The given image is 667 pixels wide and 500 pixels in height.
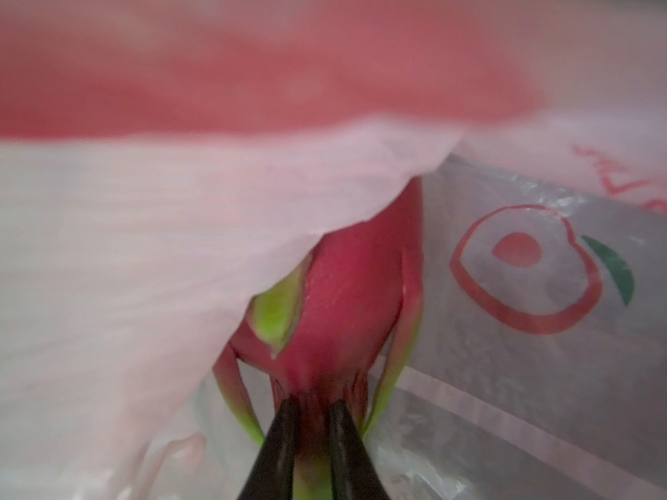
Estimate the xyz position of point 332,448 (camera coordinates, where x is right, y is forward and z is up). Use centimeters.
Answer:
(0.0, 7.3, -4.9)

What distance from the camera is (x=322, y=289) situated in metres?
0.076

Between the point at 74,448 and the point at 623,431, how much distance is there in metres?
0.154

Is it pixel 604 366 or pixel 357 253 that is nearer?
pixel 357 253

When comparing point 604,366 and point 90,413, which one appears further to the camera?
point 604,366

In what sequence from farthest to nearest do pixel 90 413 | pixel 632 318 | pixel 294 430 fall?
pixel 632 318 > pixel 294 430 > pixel 90 413

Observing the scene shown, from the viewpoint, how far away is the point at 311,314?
0.258ft

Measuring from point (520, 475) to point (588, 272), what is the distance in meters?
0.071

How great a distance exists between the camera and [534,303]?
111 mm

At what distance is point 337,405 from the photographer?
83mm

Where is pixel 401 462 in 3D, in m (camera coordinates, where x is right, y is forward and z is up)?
(0.027, 0.116, -0.082)

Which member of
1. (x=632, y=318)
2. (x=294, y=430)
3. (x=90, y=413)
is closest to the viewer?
(x=90, y=413)

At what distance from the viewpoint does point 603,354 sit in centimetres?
10.1

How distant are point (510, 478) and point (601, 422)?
0.114ft

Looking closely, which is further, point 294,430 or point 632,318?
point 632,318

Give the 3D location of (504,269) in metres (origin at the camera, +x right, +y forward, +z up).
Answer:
(0.067, 0.116, -0.007)

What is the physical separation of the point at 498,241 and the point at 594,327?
4.0cm

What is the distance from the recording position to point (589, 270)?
10.6 centimetres

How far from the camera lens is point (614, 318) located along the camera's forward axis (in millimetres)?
101

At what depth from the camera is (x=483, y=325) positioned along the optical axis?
0.115m

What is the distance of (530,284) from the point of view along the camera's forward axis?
0.112 metres

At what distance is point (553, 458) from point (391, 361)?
0.062 metres
